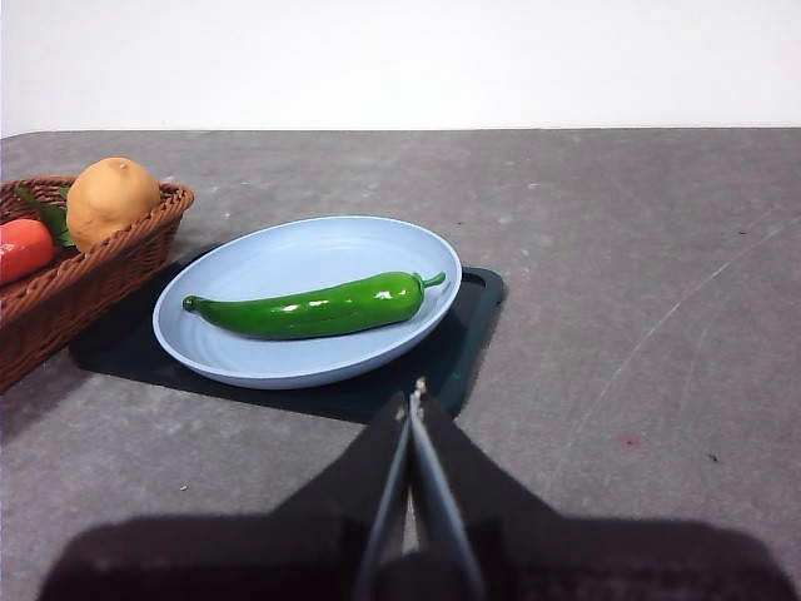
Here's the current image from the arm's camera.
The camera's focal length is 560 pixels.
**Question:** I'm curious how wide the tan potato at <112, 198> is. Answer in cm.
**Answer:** 6.7 centimeters

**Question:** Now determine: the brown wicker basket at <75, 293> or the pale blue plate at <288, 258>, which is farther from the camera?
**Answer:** The pale blue plate

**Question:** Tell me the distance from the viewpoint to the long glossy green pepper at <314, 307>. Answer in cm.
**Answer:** 34.3 centimeters

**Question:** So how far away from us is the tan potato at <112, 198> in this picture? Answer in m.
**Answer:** 0.394 meters

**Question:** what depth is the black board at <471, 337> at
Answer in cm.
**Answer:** 34.8 centimeters

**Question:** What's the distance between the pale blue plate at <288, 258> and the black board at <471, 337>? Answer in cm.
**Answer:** 17.0 centimeters

